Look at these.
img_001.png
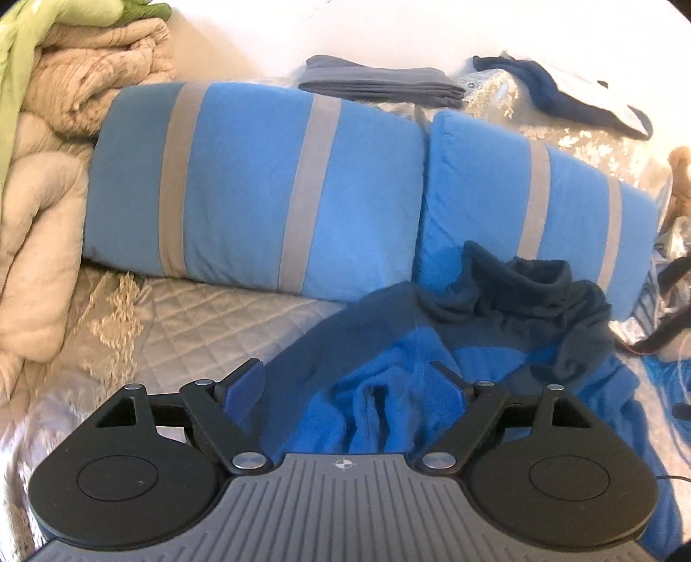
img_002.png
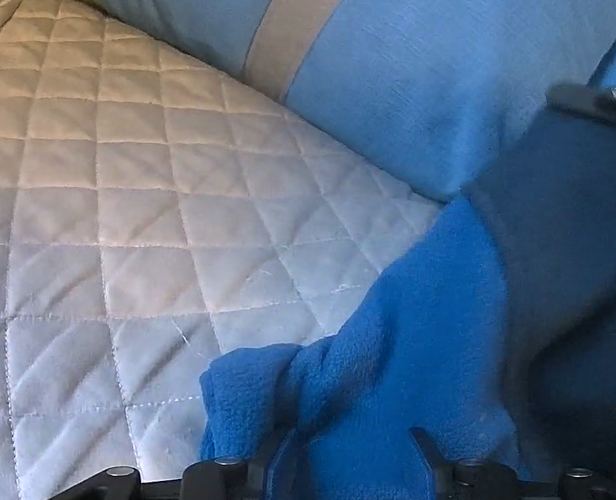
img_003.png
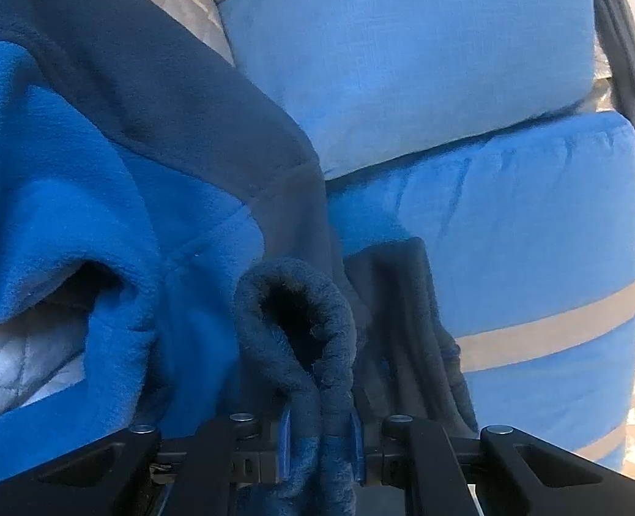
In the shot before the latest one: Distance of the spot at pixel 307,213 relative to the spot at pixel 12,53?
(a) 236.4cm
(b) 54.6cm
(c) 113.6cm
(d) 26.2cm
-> d
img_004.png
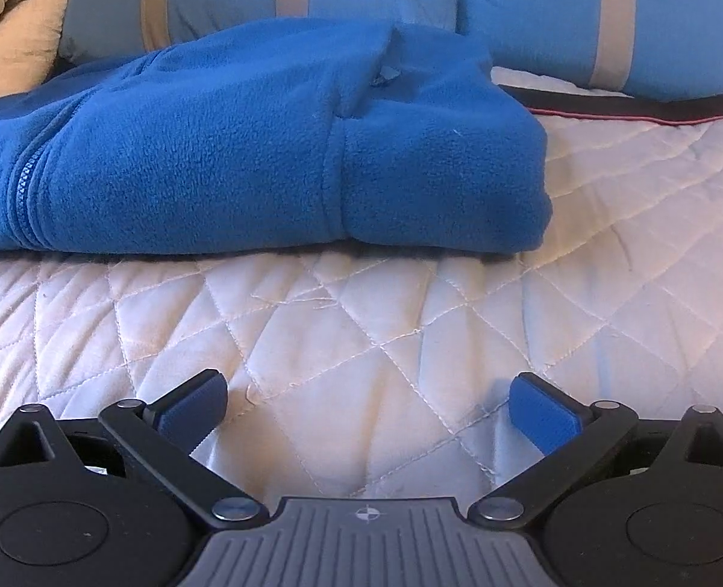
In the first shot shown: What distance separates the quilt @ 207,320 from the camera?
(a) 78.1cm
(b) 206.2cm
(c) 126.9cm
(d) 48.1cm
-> d
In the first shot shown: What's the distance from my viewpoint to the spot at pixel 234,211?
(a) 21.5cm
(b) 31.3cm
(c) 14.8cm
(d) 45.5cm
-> d
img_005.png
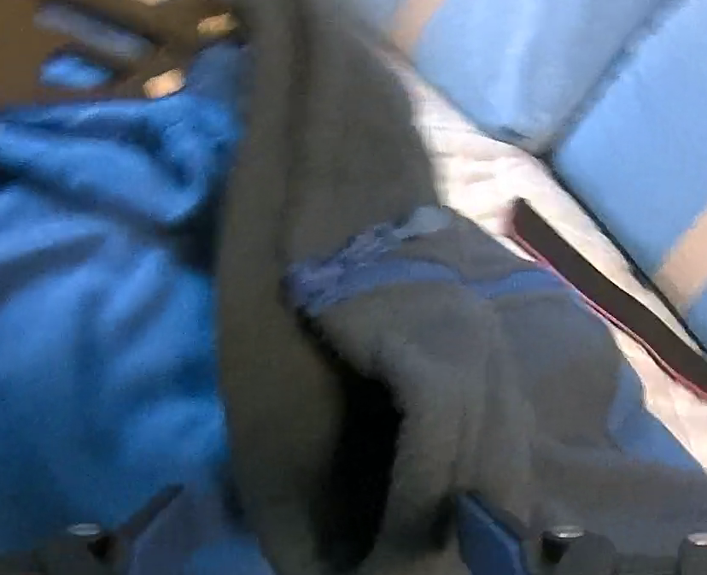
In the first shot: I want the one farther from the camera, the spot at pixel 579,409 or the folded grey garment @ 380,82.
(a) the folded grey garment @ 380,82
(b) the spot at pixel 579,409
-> a
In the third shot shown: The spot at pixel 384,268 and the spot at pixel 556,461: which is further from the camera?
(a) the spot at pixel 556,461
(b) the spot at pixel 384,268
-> b
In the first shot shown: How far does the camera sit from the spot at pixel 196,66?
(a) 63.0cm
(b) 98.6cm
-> a
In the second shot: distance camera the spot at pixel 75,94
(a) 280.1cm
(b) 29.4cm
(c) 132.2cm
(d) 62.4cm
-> b
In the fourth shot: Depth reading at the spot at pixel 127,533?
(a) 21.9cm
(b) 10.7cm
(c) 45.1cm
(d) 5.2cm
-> d
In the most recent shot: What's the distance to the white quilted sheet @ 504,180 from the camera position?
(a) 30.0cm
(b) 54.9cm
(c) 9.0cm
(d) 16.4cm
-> b
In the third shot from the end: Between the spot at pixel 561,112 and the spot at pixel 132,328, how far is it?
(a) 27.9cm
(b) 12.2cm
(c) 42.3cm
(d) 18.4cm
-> c
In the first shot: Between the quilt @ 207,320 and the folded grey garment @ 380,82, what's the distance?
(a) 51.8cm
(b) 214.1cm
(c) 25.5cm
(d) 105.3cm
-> a
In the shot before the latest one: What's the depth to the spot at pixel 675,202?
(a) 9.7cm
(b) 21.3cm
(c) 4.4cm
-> b
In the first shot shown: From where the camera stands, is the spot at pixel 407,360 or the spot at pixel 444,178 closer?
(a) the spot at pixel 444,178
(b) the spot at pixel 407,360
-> b
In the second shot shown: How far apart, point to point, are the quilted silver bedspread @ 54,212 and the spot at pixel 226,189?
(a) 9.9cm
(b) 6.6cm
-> a
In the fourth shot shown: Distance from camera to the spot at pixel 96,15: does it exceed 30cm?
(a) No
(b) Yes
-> b
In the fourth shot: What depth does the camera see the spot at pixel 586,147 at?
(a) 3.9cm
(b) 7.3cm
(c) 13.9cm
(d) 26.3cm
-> d
